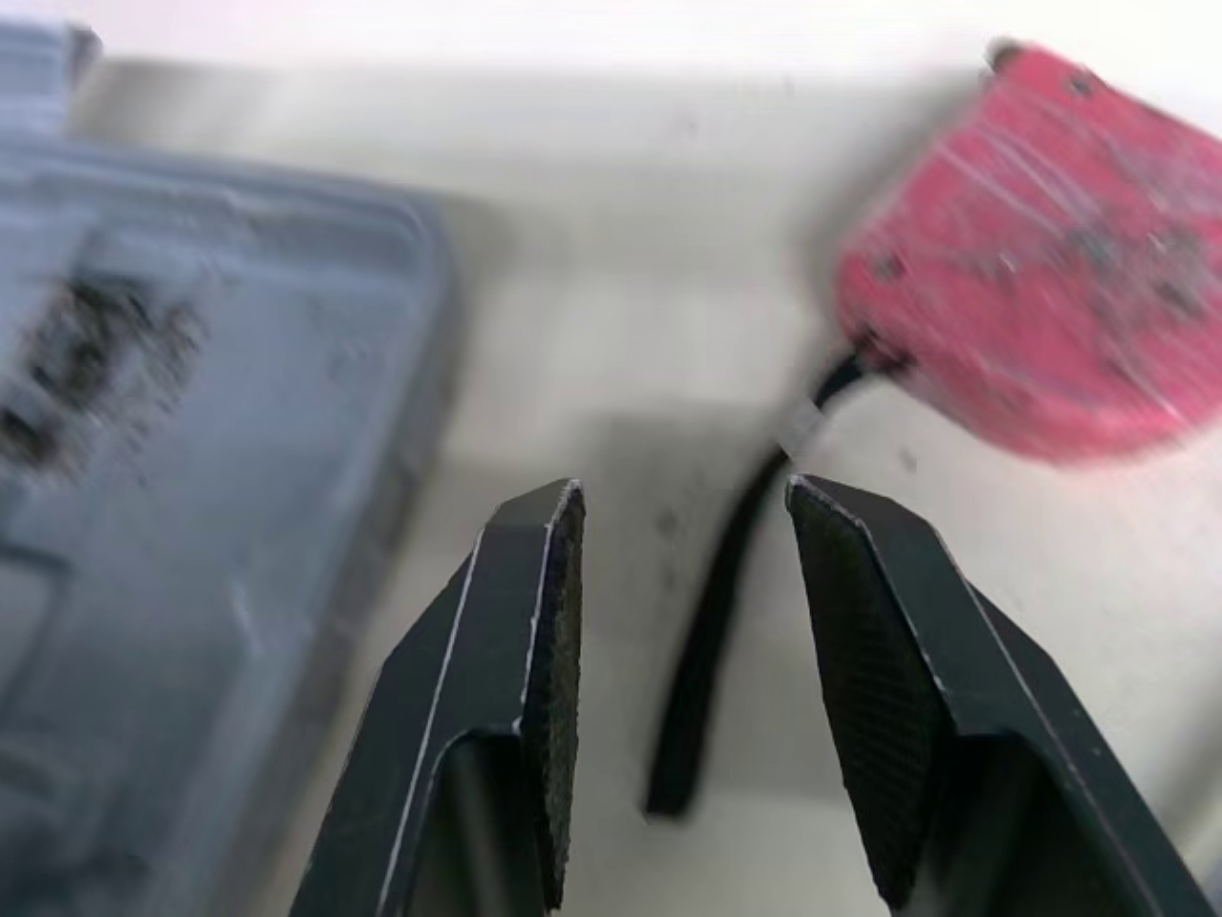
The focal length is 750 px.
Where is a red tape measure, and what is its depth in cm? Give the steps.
Location: (1041, 268)
Edges: (977, 434), (1152, 107)
Apparent size = sqrt((1152 - 977)^2 + (434 - 107)^2) = 371 px
Actual size ≈ 5.7 cm
Distance from the camera = focal length * actual size / apparent size = 750 * 5.7 / 371 = 11.5 cm
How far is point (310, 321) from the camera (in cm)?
12.9
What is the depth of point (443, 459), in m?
0.122
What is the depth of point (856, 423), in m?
0.117
